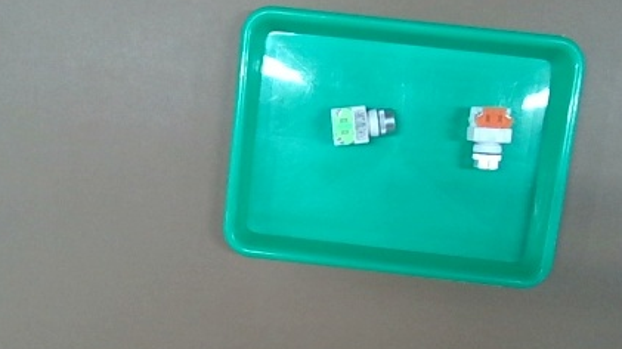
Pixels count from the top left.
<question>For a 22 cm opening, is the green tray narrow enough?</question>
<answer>No</answer>
